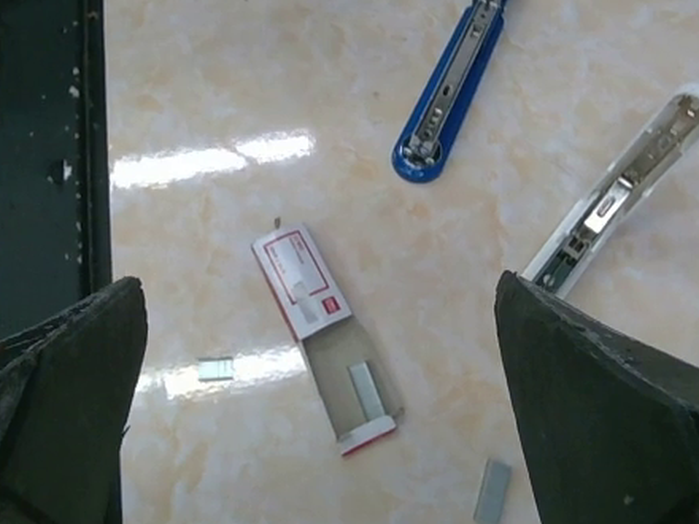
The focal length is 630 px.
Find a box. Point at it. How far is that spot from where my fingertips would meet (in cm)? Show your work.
Where the fingertips would meet: at (322, 293), depth ≈ 14.9 cm
Box: at (340, 353), depth ≈ 38.8 cm
Forward = object depth − fingertip depth = 38.8 − 14.9 = 23.9 cm
Right of the fingertips ≈ 0.5 cm
Down from the fingertips ≈ 7.0 cm
Total distance = √(forward² + right² + down²) = √(23.9² + 0.5² + 7.0²) = 24.9 cm
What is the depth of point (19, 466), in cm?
8.6
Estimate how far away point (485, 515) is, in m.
0.35
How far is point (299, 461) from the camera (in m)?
0.37
